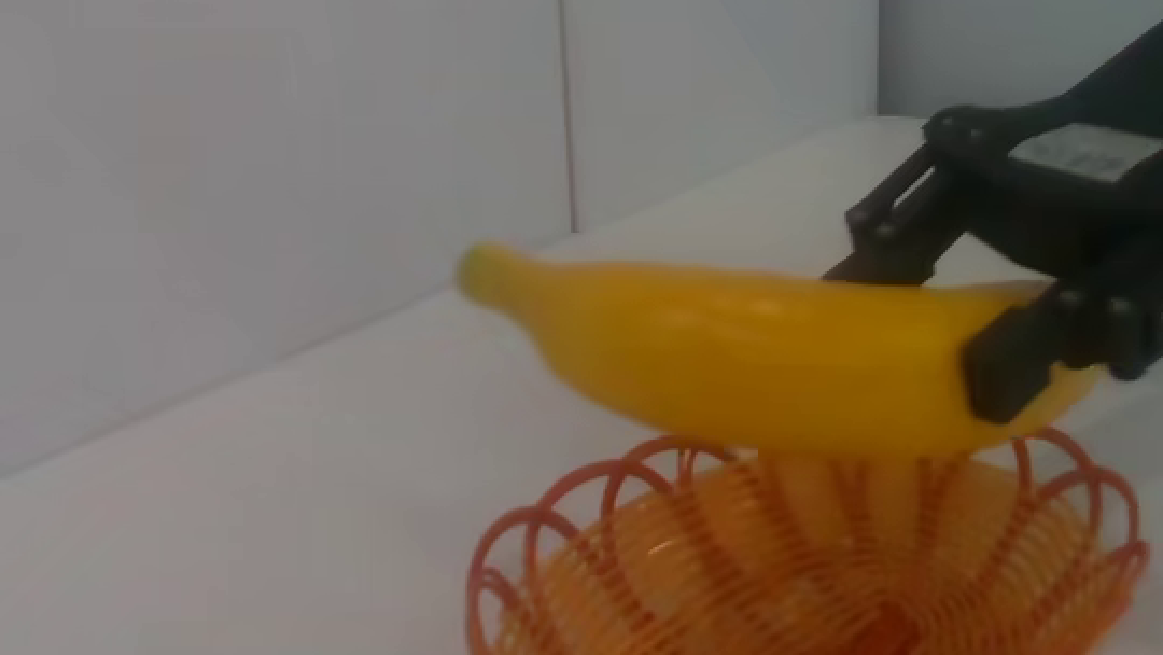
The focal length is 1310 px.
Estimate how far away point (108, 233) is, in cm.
46.4
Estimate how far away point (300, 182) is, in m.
0.530
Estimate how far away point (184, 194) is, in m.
0.487
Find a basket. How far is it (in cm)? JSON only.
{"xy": [772, 584], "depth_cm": 34.2}
